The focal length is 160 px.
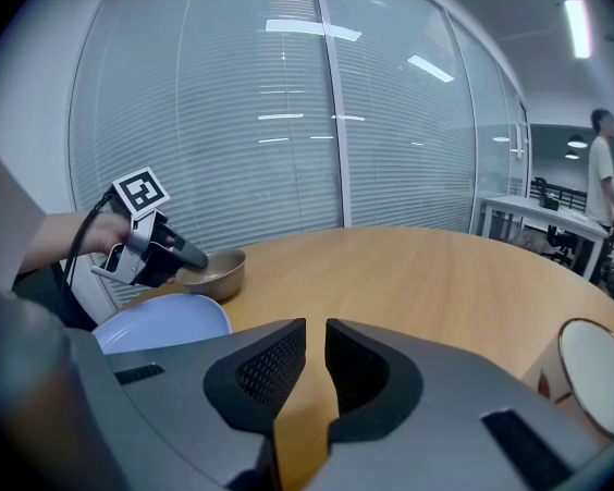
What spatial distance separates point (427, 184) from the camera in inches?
26.79

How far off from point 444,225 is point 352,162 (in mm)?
752

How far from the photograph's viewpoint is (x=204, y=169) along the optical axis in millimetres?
463

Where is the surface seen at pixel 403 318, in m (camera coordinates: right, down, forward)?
(0.147, 0.116, 0.222)

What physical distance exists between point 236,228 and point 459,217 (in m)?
1.310

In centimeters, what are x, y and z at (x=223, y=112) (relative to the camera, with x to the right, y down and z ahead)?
(-27.8, -42.1, 41.4)

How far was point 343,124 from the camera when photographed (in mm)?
494

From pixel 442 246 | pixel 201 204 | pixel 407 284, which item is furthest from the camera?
pixel 201 204

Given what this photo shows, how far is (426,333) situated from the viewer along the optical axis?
18.6 centimetres

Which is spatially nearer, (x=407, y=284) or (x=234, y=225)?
(x=407, y=284)

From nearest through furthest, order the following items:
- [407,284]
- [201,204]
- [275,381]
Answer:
[275,381], [407,284], [201,204]

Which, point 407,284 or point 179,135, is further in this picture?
point 179,135

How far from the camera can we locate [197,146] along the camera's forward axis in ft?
1.418

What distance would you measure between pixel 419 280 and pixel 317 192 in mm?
442

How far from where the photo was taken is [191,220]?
19.89 inches

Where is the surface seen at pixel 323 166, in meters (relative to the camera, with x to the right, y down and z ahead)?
(0.058, -0.288, 0.557)

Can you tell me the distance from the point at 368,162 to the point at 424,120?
1.381 feet

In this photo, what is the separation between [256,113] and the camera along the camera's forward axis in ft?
1.448

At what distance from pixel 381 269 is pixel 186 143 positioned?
0.681m

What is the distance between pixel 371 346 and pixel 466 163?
1.308m

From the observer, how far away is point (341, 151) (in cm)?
52.9

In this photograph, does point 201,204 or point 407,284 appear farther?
point 201,204

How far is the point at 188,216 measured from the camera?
0.499 metres
